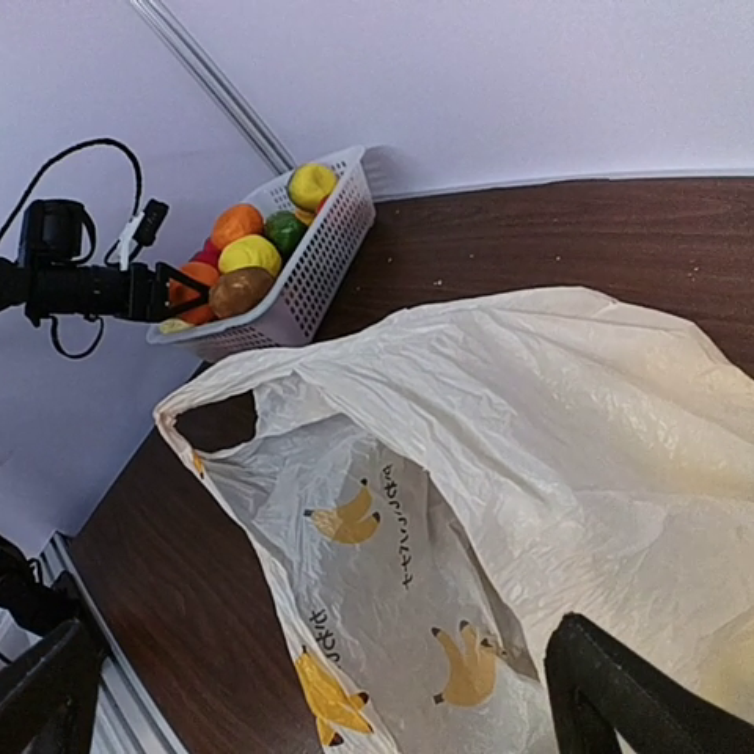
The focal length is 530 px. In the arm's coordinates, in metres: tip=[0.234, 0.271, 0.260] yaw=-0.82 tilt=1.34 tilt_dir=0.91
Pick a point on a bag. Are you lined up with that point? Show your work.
Bag: pixel (467, 472)
Spot straight below the gripper: (577, 750)
Offset right in the picture ≈ 0.018 m (measured in the arm's xy plane; from this camera angle, the point appears left of the landing spot)
Offset up in the picture ≈ 0.081 m
Picture right, in the arm's axes = (cos(yaw), sin(yaw)) = (cos(-0.82), sin(-0.82)) = (0.682, -0.731)
Picture up, in the arm's axes = (-sin(yaw), cos(yaw)) = (0.731, 0.682)
Move = offset right × picture right + offset up × picture up = 0.018 × (0.682, -0.731) + 0.081 × (0.731, 0.682) = (0.071, 0.042) m
Target = tip + move = (0.234, 0.271) + (0.071, 0.042) = (0.305, 0.313) m
Length of the move = √(0.071² + 0.042²) = 0.082 m
Lined up (within 0.02 m)? 0.082 ≥ 0.02, so no
